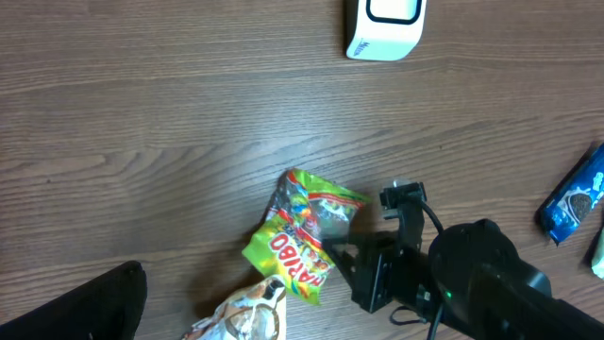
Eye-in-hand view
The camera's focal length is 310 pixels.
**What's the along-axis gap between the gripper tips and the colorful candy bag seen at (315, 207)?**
approximately 25.1 cm

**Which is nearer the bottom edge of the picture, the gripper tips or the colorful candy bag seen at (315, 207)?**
the gripper tips

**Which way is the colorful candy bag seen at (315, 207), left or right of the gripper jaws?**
right

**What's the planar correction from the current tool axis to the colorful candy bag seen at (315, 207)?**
right 1.5 cm / down 13.5 cm

